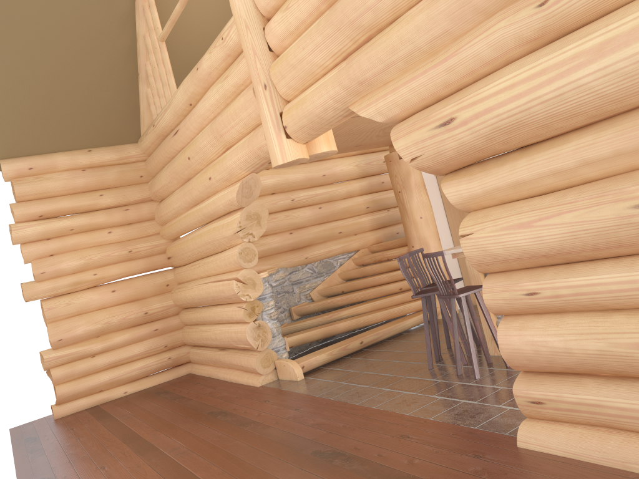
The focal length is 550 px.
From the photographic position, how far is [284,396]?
676 cm

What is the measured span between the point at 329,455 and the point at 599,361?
225cm

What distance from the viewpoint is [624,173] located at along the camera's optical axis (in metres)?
3.03

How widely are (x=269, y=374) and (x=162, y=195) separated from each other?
13.2 feet

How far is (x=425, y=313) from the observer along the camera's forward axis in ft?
20.7

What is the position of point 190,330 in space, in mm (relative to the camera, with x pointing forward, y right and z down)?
(9921, -2321, 1639)

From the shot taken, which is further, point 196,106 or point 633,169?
point 196,106

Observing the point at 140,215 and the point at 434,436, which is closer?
the point at 434,436

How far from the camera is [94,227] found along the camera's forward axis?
382 inches

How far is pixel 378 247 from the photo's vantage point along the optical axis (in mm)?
10238

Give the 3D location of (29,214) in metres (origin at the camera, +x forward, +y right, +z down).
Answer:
(9.19, -4.81, -0.41)

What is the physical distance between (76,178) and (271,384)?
202 inches

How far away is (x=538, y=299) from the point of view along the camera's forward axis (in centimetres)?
349

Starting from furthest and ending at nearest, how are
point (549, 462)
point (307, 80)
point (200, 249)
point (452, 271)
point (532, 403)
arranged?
point (452, 271) > point (200, 249) > point (307, 80) > point (532, 403) > point (549, 462)

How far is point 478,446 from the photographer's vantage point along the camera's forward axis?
3.94 meters

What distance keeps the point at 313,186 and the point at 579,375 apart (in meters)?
7.00

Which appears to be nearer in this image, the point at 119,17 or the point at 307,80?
the point at 307,80

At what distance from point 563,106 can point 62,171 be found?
8.78 meters

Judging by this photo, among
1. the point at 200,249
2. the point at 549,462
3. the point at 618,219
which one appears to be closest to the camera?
the point at 618,219

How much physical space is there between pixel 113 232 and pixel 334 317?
426 centimetres

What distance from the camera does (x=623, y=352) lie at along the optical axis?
9.98 ft

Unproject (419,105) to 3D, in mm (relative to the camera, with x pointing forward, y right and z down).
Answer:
(4154, 747, -1010)

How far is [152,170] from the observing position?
1010 cm
